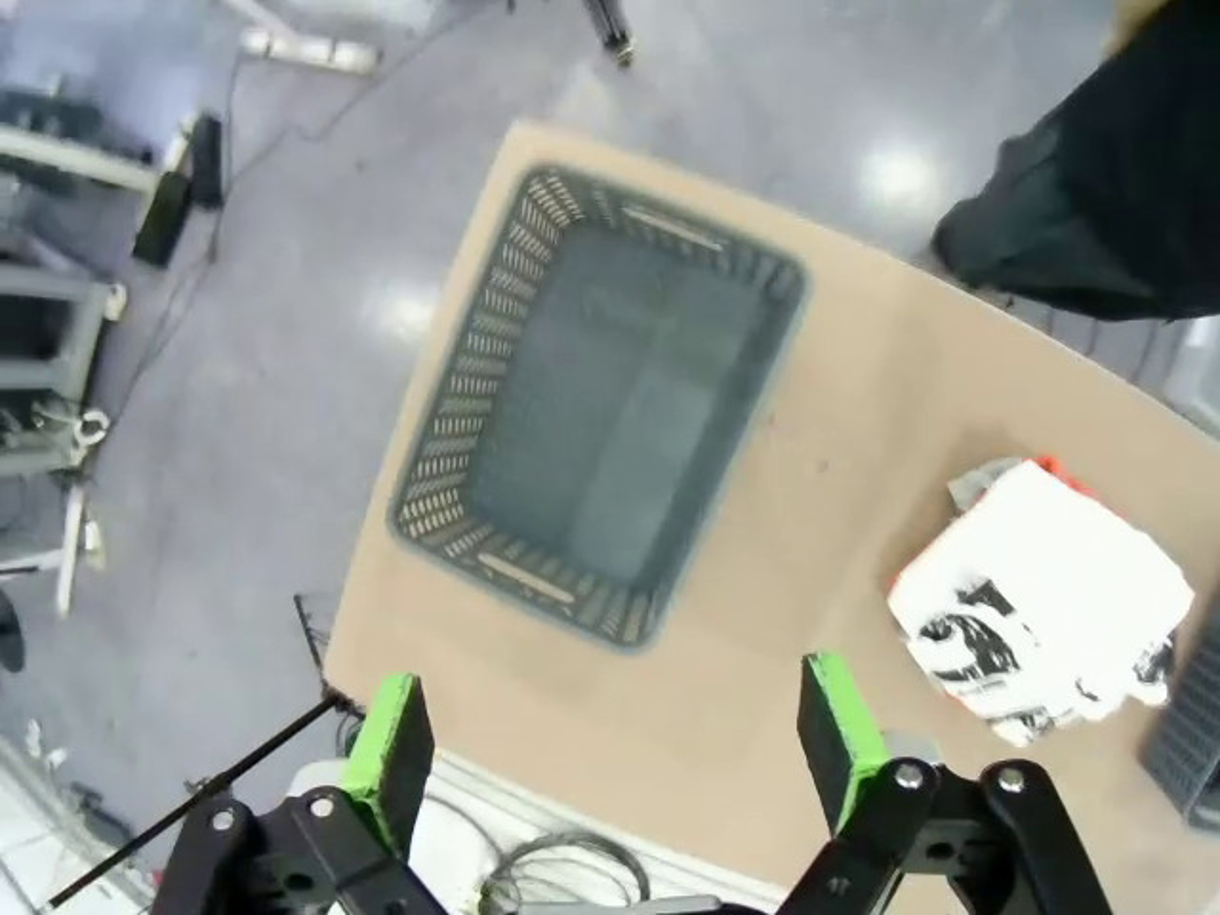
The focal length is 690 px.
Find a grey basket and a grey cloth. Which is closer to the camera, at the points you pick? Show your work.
Grey basket: pixel (620, 342), depth ~ 58.4 cm
Grey cloth: pixel (1018, 239), depth ~ 76.6 cm
Compare the depths: 58.4 < 76.6
Answer: grey basket
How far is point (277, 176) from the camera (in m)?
1.591
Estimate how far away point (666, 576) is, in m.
0.564
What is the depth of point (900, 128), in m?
1.311
